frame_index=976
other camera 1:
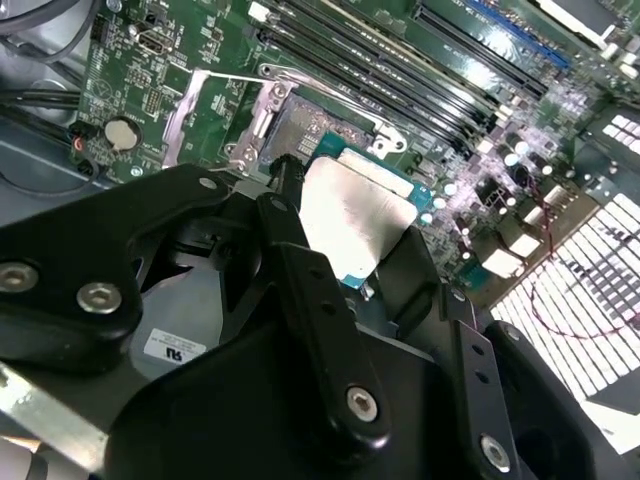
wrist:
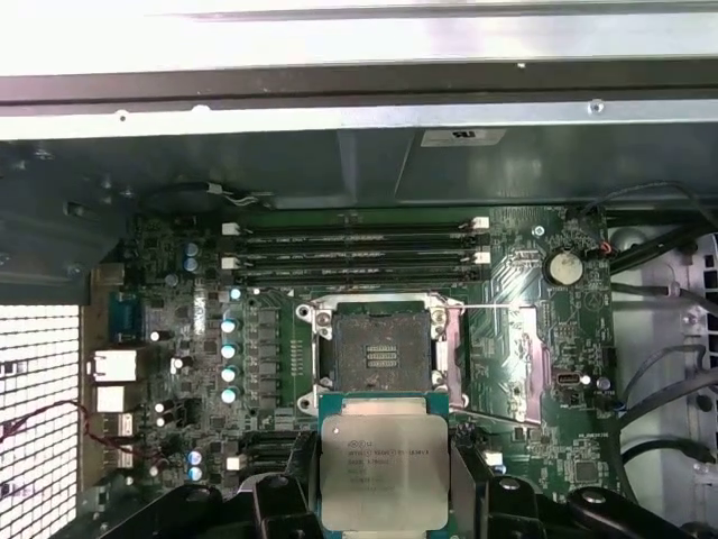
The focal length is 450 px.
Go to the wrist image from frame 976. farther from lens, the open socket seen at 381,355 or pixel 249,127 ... The open socket seen at 381,355.
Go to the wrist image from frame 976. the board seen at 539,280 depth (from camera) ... 28 centimeters.
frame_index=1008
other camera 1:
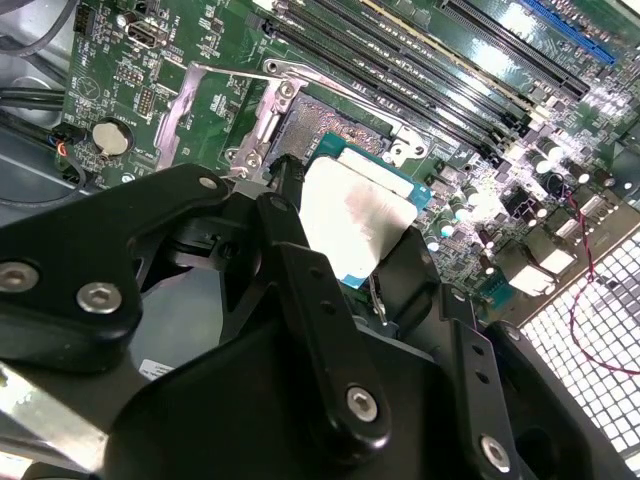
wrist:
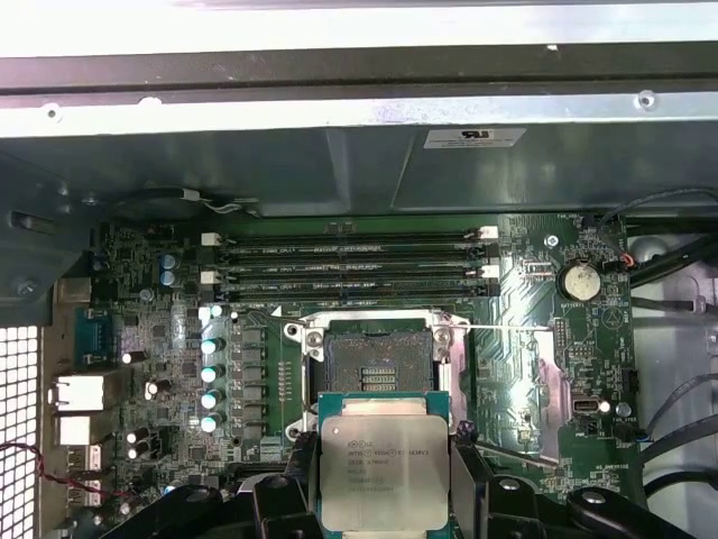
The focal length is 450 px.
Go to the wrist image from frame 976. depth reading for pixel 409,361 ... 27 centimeters.
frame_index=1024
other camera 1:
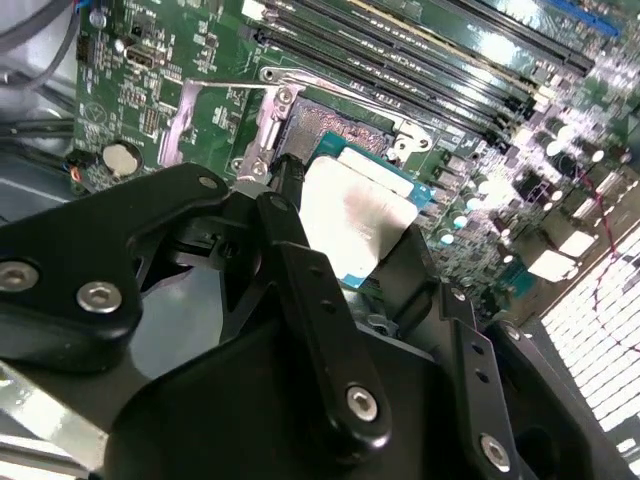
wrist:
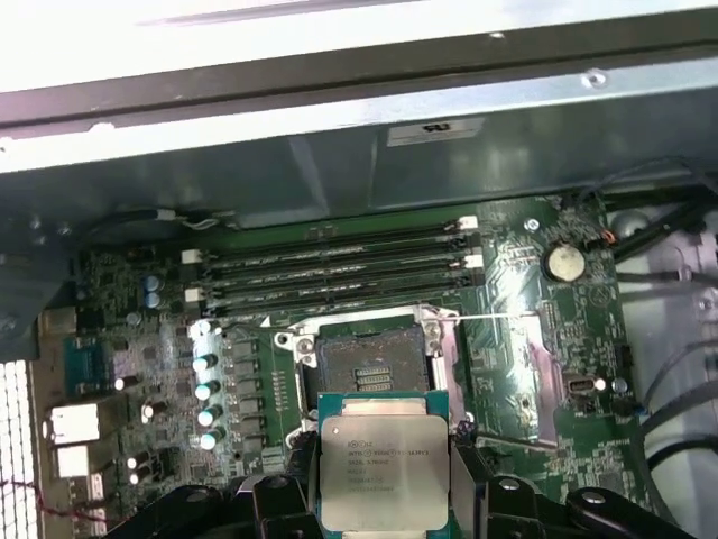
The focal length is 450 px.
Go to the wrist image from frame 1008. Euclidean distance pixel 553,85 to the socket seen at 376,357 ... 17 centimeters.
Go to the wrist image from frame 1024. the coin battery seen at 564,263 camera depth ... 24 centimeters.
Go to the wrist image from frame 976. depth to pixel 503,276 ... 28 centimeters.
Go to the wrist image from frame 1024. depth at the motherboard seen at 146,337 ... 25 centimeters.
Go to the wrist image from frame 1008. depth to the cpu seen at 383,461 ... 15 centimeters.
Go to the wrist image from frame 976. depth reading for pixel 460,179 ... 22 centimeters.
